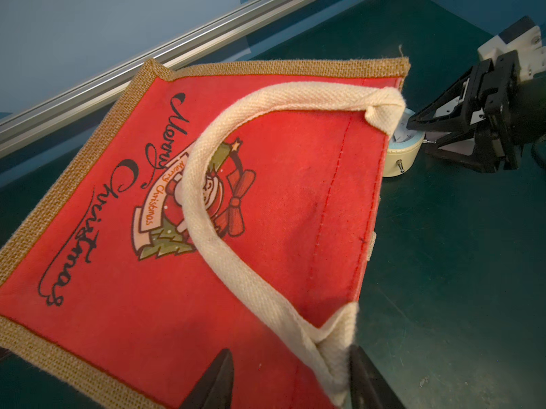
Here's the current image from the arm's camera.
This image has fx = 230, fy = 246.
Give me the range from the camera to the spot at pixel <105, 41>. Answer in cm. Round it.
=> Depth: 41cm.
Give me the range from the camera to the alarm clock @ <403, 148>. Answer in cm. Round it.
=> It's about 28cm away.
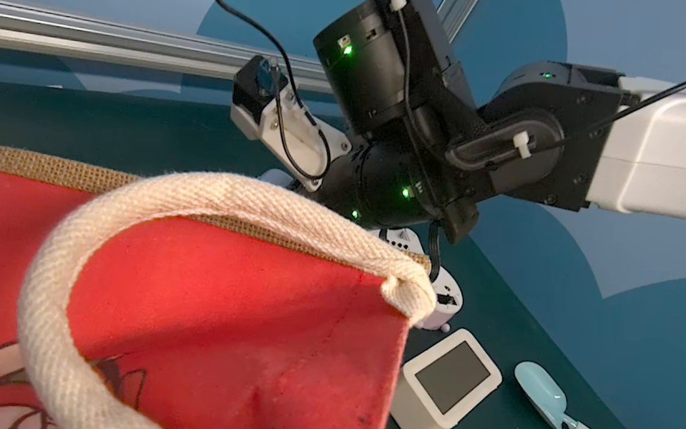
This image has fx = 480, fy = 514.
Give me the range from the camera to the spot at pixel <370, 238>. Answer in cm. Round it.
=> Depth: 16cm.
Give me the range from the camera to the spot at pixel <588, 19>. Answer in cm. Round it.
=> It's about 69cm away.
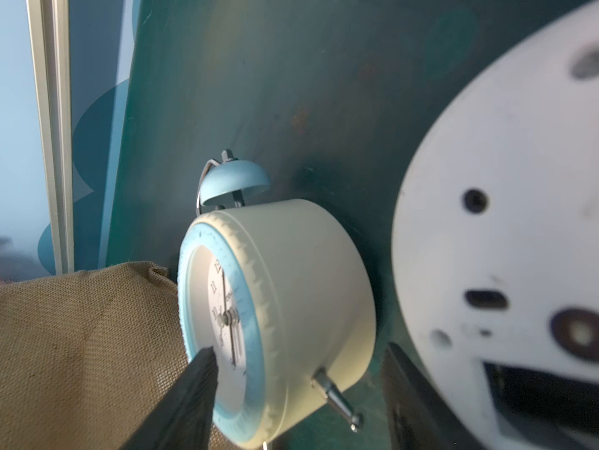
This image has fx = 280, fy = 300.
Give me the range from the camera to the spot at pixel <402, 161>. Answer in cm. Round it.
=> Depth: 10cm.
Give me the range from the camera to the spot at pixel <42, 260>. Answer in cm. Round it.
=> It's about 62cm away.
